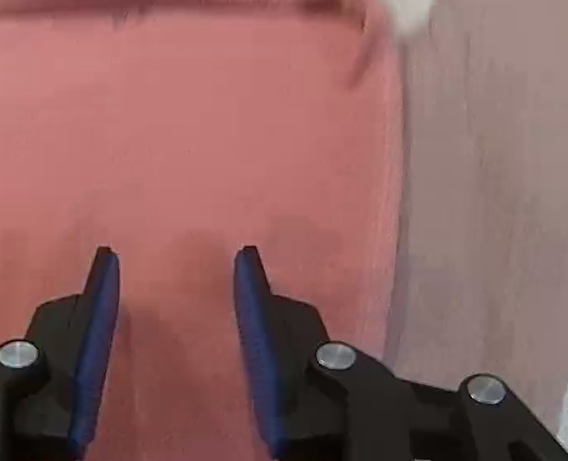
Relative to the camera, the point at 259,91 sits at a depth of 160 millimetres.
The camera sees the point at 48,250 at a depth of 136 millimetres.
In camera coordinates, the point at 136,451 has a depth of 108 millimetres.
Looking at the point at 529,117 and the point at 562,296, what sits nearer the lens is the point at 562,296.
In this image, the point at 28,138 is behind the point at 48,328 by roughly 72 millimetres.
A string stretched from the point at 48,328 to the point at 28,138 would measure 99 millimetres.
A straight line from the point at 136,451 to the point at 562,296 would be 112 millimetres long.
